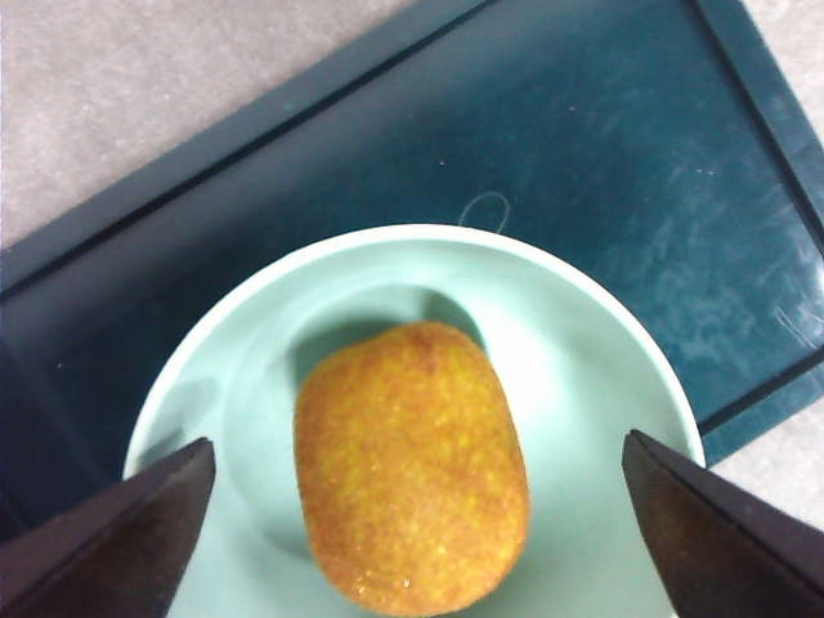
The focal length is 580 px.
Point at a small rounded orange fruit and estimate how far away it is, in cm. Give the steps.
Position in the image: (410, 462)
Edge pixels: (301, 496), (519, 448)
Size in pixels = √((519 − 301)² + (496 − 448)²) = 223 px
True size ≈ 5.4 cm
Depth = focal length × true size ÷ size in pixels = 580 × 5.4 ÷ 223 = 14.0 cm
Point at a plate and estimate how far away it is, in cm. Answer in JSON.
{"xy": [585, 376], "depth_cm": 16.3}
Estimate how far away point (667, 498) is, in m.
0.10
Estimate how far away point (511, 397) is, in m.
0.17
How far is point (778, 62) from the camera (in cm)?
18.0
